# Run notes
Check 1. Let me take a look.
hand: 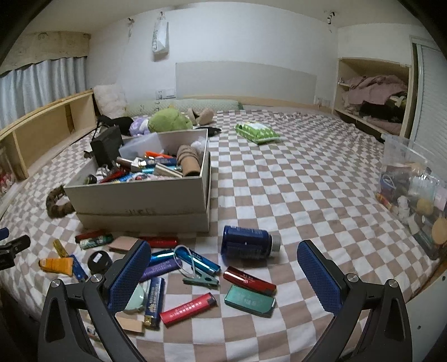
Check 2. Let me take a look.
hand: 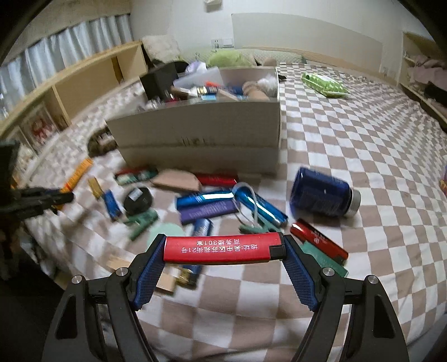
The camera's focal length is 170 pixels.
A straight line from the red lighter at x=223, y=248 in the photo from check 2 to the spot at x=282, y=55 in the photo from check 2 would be 49.0 inches long.
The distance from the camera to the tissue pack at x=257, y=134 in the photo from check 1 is 25.1 inches.
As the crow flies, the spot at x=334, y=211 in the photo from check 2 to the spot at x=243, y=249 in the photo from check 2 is 5.7 inches.
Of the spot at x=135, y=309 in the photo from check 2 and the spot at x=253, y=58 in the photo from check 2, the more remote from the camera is the spot at x=253, y=58 in the photo from check 2.
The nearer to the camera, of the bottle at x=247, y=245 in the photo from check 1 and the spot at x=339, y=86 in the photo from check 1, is the bottle at x=247, y=245 in the photo from check 1.
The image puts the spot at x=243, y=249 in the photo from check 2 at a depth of 3.9 inches.
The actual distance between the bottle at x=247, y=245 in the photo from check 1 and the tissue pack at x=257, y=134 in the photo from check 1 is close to 19.9 inches.
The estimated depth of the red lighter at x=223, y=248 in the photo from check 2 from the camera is 4.0 inches.
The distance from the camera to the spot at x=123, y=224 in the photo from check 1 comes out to 11.6 inches.
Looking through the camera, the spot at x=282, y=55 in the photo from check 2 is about 32.5 inches away.
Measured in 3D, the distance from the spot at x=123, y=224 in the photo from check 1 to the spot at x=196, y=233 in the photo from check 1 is 6.0 inches.
